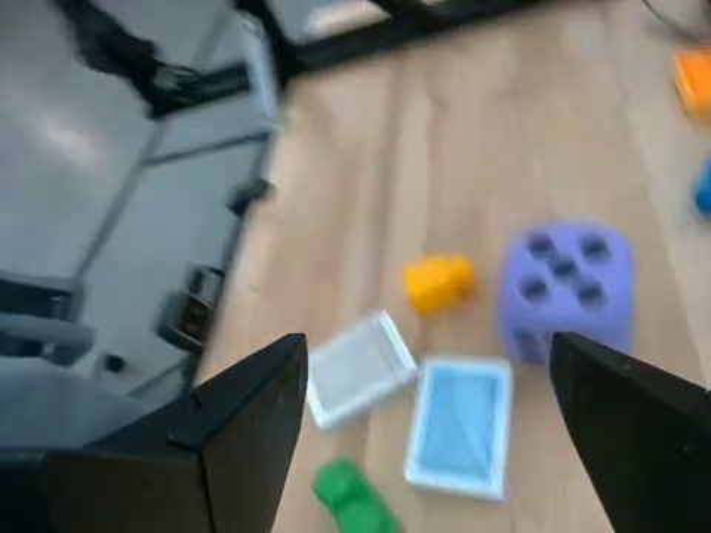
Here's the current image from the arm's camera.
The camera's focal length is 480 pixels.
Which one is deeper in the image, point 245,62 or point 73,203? point 73,203
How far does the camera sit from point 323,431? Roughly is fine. roughly 15 inches
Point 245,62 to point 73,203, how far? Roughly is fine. roughly 87 inches
